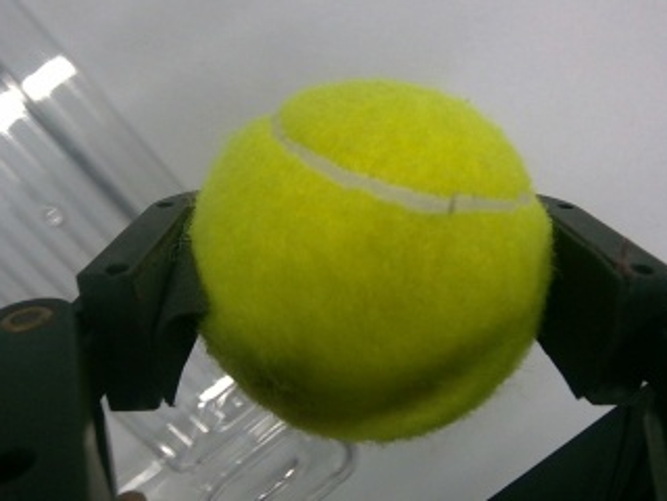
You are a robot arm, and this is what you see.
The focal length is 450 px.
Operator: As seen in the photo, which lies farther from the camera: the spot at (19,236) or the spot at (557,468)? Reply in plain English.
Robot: It's the spot at (557,468).
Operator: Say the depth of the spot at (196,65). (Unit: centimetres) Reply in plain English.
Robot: Roughly 18.0 cm.
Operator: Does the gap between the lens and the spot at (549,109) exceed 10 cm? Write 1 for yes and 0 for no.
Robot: 1
